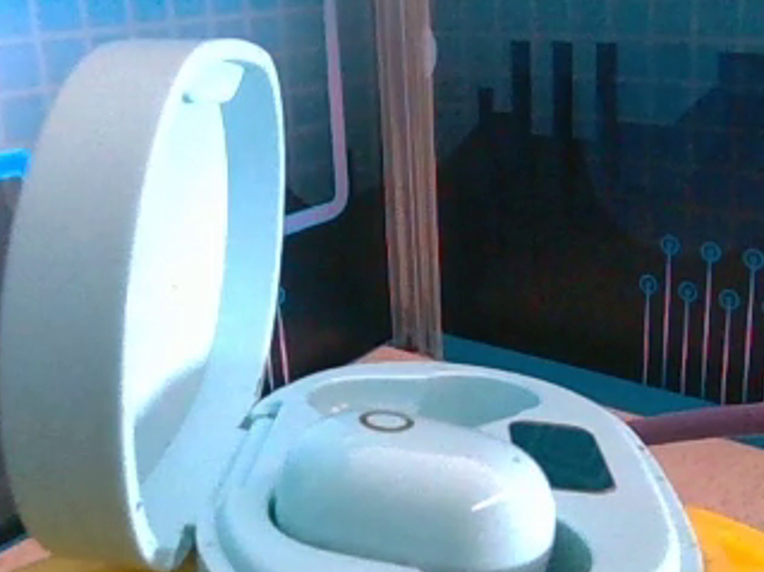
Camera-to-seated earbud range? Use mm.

72

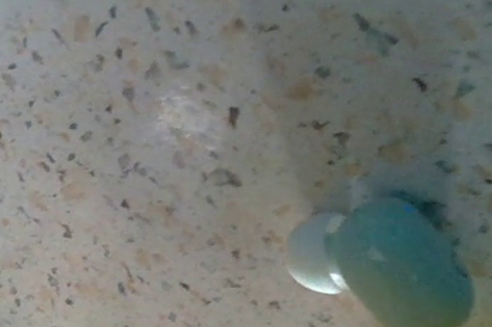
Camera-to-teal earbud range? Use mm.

77

